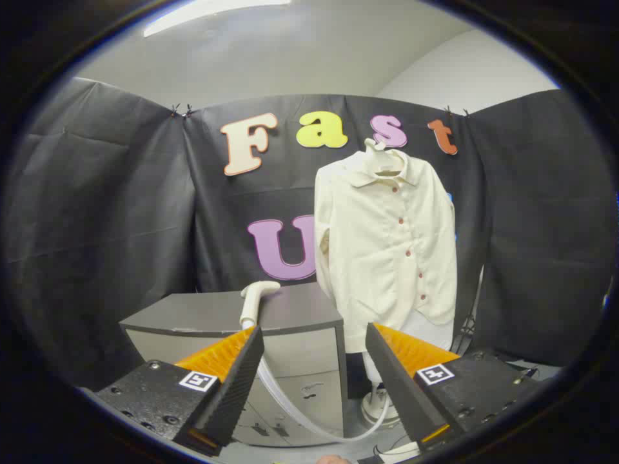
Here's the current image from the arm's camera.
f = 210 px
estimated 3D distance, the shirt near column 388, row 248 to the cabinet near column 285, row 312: 12.5 in.
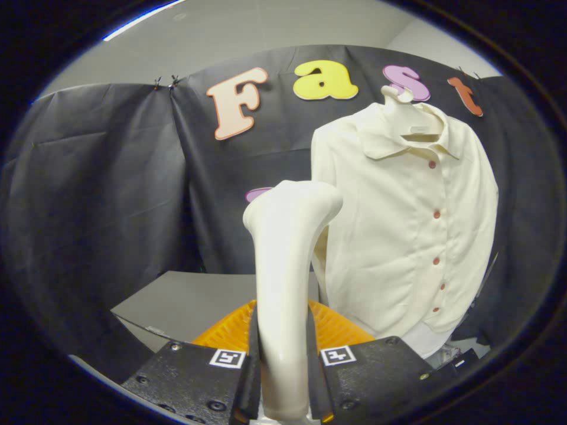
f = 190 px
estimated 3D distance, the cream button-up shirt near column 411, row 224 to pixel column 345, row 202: 5.0 in.
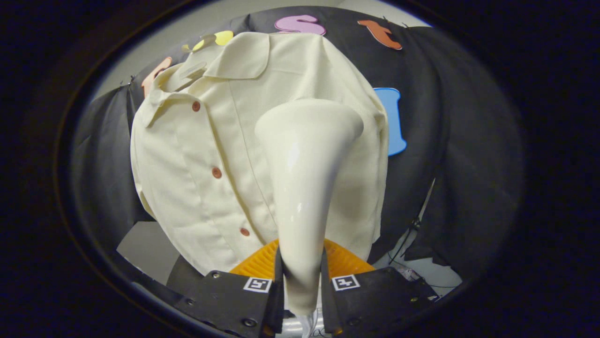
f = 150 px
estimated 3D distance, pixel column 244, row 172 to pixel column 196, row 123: 3.8 in.
